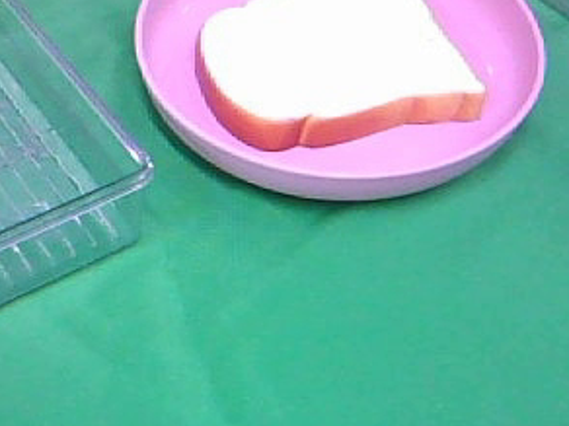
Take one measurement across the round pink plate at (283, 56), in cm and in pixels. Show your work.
Physical span ~ 20.7 cm
Edge pixels: (137, 56), (544, 56)
Apparent span = 544 - 137 = 407 px
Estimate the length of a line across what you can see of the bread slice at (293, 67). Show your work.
Physical span ~ 13.2 cm
Edge pixels: (201, 84), (449, 40)
Apparent span = sqrt((449 - 201)**2 + (84 - 40)**2) = 252 px
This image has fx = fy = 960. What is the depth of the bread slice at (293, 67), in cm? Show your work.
Depth = focal length * physical span / apparent span = 960 * 13.2 / 252 = 50.3 cm
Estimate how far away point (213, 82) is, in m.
0.48
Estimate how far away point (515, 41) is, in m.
0.51
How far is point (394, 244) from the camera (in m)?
0.46
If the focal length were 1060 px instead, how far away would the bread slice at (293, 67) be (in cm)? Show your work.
Depth = focal length * physical span / apparent span = 1060 * 13.2 / 252 = 55.5 cm
